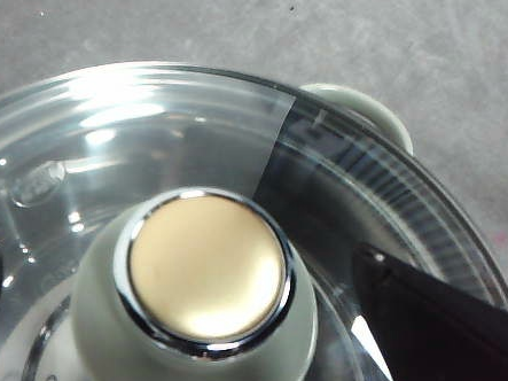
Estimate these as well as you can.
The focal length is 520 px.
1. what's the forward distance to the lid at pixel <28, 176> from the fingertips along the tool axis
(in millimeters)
90
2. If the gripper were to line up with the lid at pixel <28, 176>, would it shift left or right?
left
